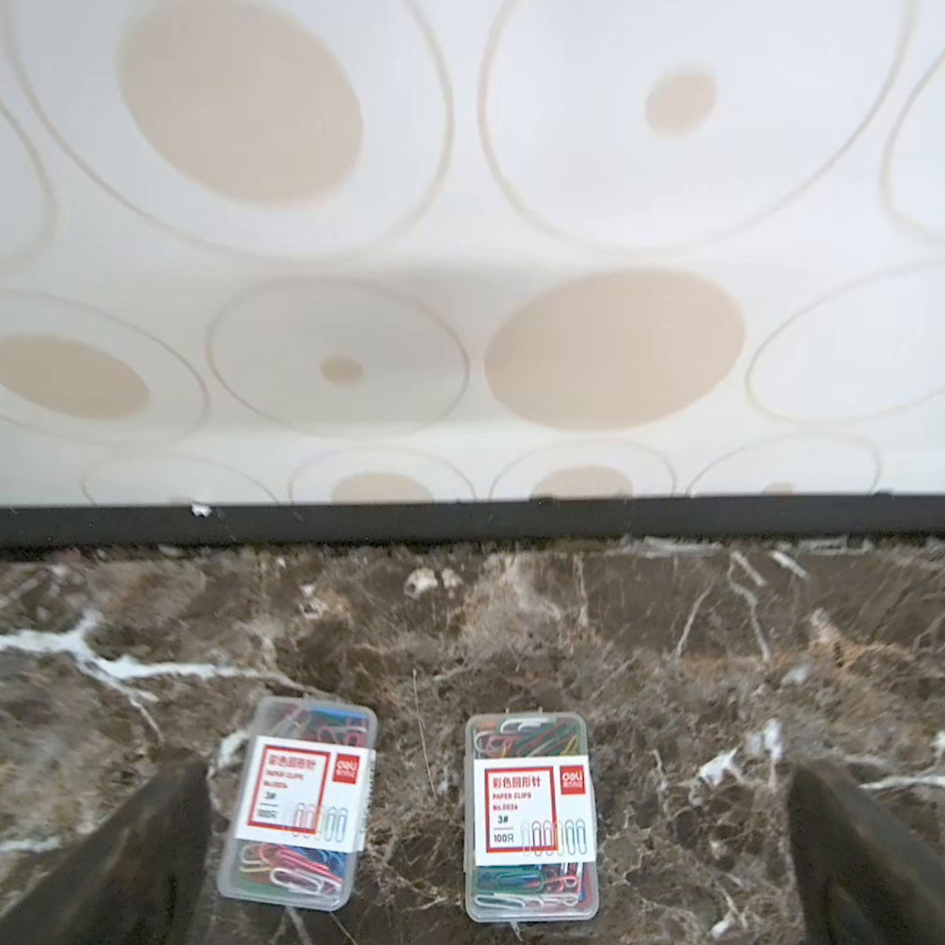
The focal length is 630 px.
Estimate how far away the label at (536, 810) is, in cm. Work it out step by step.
Physical span ≈ 4.8 cm
Edge pixels: (473, 812), (593, 809)
Apparent span = sqrt((593 - 473)^2 + (812 - 809)^2) = 120 px
Depth = focal length * physical span / apparent span = 630 * 4.8 / 120 = 25.2 cm
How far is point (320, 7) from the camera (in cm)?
14.1
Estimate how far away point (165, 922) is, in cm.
8.4
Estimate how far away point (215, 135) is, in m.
0.167
